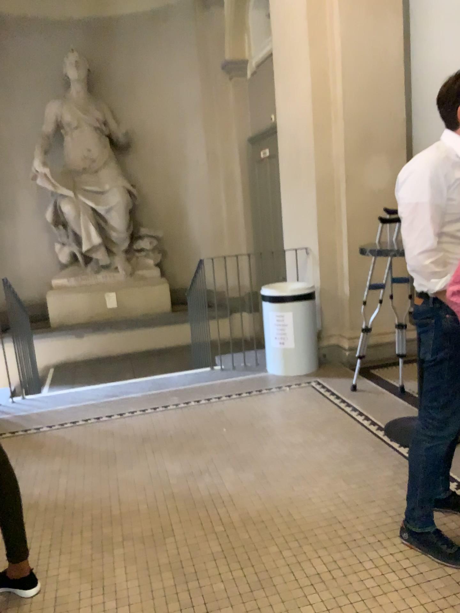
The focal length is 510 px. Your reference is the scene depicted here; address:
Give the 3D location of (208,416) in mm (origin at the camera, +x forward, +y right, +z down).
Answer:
(3512, -154, 768)

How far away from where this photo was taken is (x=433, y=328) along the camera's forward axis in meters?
1.83

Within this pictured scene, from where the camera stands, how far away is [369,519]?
2227mm

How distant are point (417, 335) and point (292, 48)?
3.25 m

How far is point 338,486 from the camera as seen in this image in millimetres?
2504

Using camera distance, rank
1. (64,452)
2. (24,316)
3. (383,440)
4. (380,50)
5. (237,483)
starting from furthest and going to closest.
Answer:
(24,316)
(380,50)
(64,452)
(383,440)
(237,483)

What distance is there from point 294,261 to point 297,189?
62 centimetres

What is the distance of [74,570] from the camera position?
6.77 feet

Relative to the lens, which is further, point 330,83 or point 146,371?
point 146,371

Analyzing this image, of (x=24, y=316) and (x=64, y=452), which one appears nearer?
(x=64, y=452)

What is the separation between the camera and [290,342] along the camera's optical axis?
13.6 feet

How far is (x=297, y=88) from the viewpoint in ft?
13.9

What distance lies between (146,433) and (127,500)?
0.78 meters

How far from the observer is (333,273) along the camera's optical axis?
4.32 meters

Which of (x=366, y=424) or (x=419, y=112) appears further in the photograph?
(x=419, y=112)

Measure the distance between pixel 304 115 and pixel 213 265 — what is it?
4.77 ft

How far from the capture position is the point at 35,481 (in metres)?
2.78

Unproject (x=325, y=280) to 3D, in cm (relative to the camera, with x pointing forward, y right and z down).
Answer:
(437, 81, -21)

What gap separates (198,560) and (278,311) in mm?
2347

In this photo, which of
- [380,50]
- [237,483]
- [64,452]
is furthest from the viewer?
[380,50]

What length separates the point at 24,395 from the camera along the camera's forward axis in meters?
4.24

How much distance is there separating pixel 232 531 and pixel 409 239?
1432 millimetres

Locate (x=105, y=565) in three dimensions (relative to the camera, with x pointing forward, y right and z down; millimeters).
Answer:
(2078, -509, 1057)
